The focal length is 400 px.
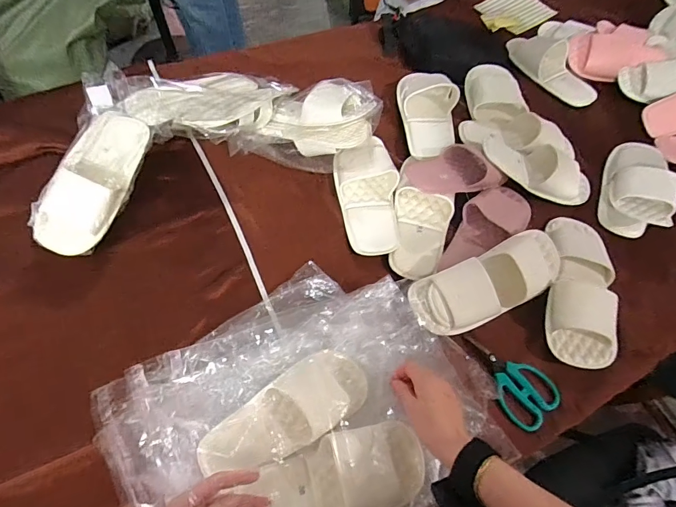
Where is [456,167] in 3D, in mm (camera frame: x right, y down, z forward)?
(217, -158, 733)

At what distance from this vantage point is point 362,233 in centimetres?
69.4

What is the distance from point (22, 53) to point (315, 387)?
61.32 inches

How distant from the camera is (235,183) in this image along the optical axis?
74.7 cm

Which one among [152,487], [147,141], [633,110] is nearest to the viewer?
[152,487]

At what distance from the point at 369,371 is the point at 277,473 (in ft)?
0.56

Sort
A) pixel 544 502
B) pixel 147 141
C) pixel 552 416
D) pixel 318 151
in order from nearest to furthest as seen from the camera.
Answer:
pixel 544 502, pixel 552 416, pixel 147 141, pixel 318 151

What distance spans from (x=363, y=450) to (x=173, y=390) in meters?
0.25

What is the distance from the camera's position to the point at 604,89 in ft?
2.92

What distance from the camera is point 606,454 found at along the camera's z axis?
865 mm

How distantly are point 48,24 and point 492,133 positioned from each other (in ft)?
5.01

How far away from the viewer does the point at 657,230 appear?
0.69 m

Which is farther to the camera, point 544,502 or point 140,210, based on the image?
point 140,210

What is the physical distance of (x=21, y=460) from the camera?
50.3 centimetres

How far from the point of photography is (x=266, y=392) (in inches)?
21.23

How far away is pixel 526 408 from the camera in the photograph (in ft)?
1.84

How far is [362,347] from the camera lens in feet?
1.86

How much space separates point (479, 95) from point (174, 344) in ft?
2.57

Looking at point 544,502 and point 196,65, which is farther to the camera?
point 196,65

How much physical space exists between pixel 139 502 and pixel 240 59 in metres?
0.95

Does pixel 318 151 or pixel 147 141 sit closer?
pixel 147 141

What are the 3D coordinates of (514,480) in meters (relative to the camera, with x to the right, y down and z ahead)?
(0.171, 0.221, 0.387)

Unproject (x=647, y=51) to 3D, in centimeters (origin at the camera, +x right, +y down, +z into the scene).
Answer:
(72.9, -47.5, 94.0)
